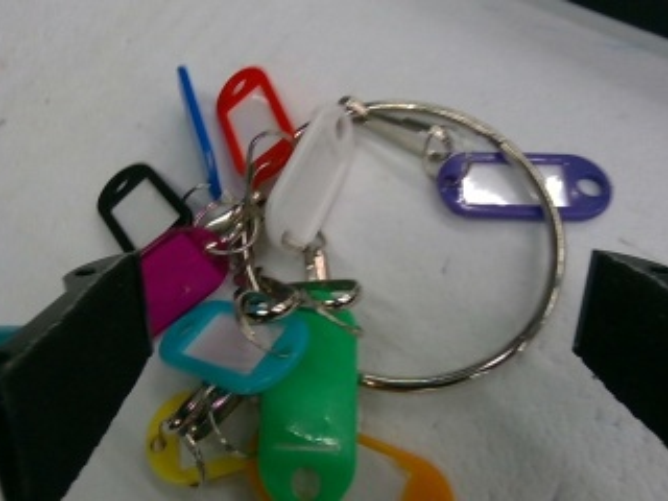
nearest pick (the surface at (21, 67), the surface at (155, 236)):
surface at (155, 236)
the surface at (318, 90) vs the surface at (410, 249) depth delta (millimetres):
26
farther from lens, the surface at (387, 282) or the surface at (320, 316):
surface at (387, 282)
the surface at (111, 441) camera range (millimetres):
113
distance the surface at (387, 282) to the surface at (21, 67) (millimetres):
164
